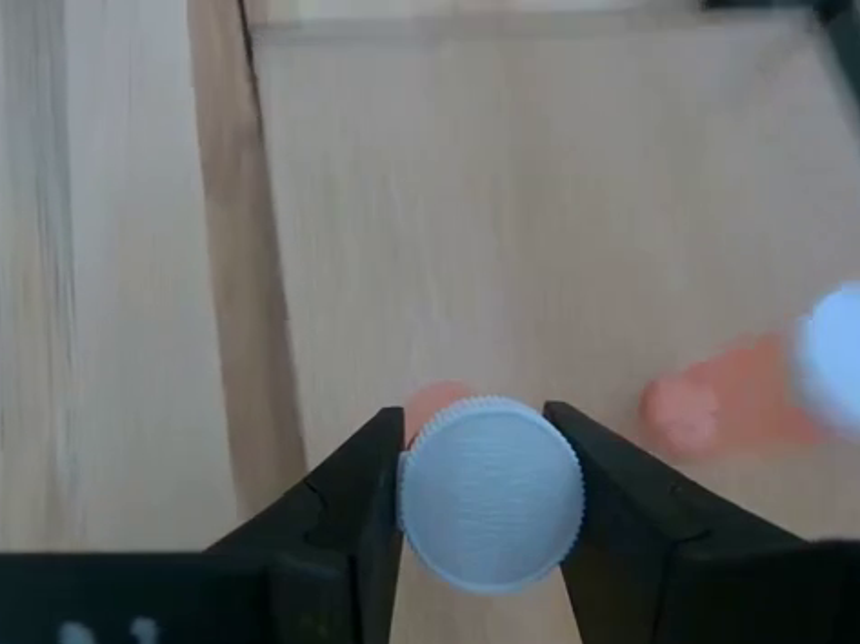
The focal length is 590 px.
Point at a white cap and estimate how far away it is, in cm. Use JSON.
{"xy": [491, 475], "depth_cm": 8.2}
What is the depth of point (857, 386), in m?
0.099
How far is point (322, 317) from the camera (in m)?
0.155
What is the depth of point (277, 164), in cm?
16.6
